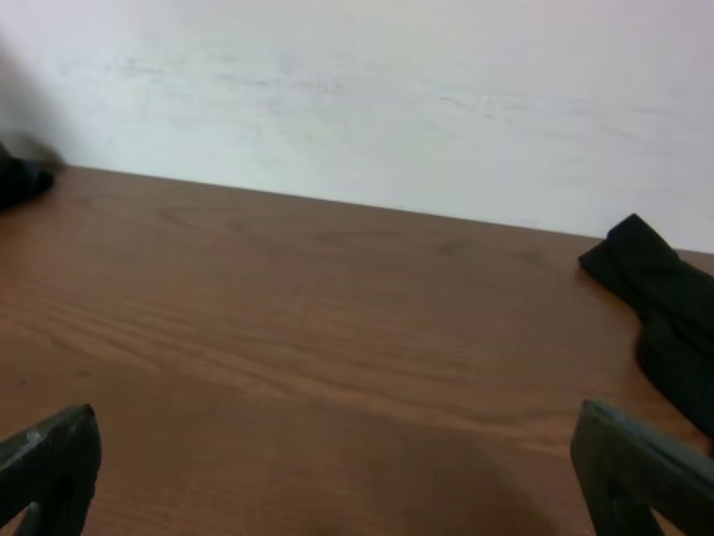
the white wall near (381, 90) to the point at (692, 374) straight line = 40.7 centimeters
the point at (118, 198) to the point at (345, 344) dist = 38.1 centimeters
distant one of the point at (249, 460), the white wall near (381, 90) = the white wall near (381, 90)
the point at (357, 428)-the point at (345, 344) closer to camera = the point at (357, 428)
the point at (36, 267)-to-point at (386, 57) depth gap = 10.0 centimeters
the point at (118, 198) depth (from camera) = 58.4 centimeters
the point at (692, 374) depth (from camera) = 36.9 centimeters
